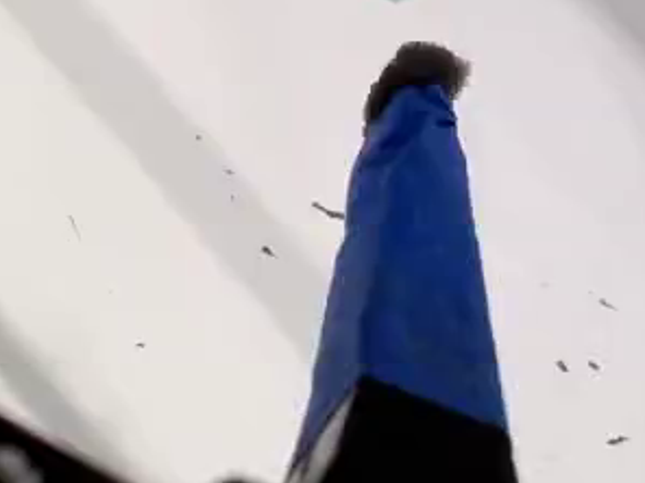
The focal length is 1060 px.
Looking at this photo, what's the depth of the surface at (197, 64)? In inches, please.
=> 11.4
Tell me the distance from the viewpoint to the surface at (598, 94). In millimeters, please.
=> 218
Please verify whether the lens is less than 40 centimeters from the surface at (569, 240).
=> Yes.
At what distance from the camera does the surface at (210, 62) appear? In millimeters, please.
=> 285
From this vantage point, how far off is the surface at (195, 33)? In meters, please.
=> 0.281
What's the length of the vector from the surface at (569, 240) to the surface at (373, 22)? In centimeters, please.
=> 6.8
